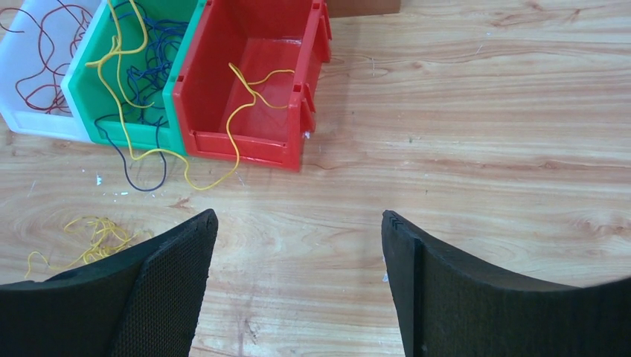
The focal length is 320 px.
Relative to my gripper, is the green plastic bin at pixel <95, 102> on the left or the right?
Pretty sure it's left.
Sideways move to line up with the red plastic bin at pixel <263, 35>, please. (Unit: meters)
0.054m left or so.
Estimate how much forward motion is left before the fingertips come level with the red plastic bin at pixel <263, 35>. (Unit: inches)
It's 11.6in.
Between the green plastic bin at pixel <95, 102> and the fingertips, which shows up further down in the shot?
The fingertips are further down in the shot.
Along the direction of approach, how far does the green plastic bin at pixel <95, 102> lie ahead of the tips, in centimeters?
Looks like 19.7cm.
